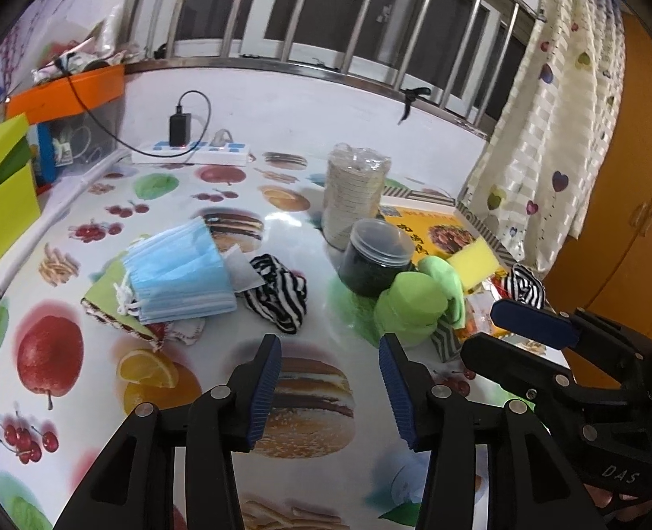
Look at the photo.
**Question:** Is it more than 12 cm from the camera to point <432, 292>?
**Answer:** yes

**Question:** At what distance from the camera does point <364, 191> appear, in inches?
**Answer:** 11 in

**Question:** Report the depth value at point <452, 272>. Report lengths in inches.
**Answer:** 11 in

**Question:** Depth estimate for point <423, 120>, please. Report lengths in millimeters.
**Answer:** 596 mm

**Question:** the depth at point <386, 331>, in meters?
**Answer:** 0.22 m

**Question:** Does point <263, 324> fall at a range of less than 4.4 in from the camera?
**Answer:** no

